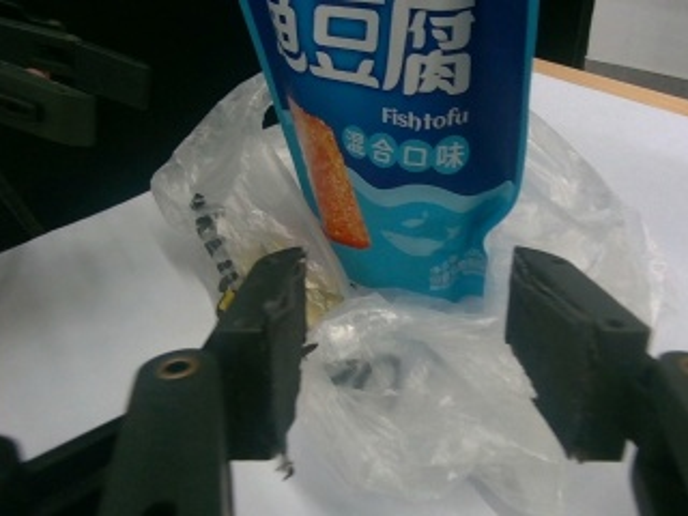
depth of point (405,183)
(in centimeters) 20.7 centimeters
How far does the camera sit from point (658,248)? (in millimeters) 260 millimeters
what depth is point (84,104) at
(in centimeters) 21.1 centimeters
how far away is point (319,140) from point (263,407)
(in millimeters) 176 millimeters
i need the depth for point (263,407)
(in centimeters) 7.6 centimeters
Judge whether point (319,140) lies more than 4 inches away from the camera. yes
